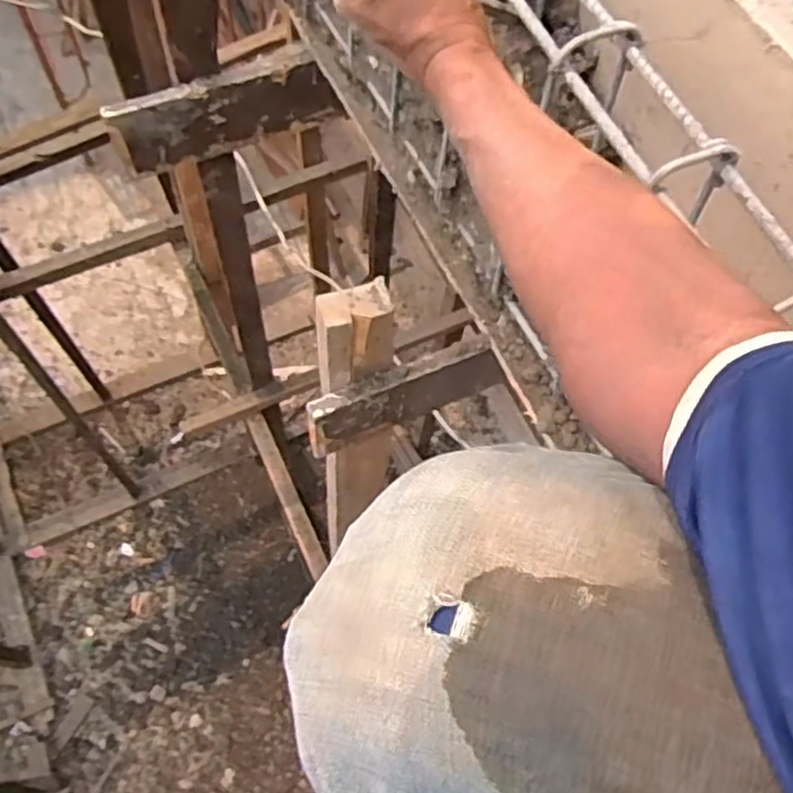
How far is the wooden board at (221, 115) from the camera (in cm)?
113.8
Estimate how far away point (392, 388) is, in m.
0.938
